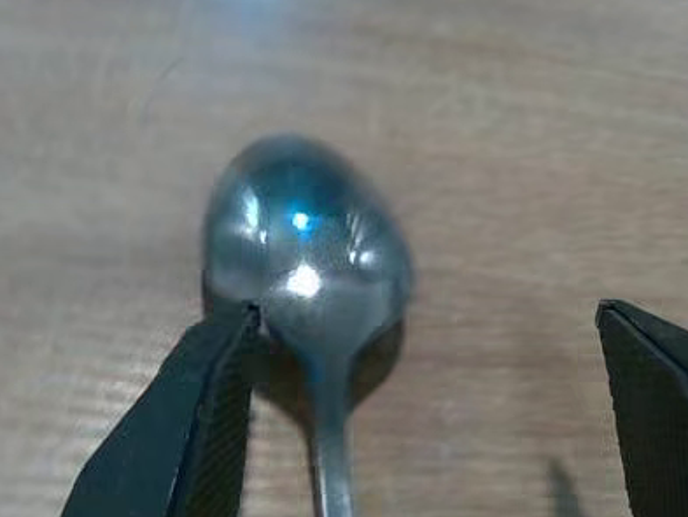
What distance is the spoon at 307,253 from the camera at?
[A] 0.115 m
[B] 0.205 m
A
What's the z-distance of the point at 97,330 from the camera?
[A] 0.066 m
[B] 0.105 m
B
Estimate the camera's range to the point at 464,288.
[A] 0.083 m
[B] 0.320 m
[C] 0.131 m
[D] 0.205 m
C
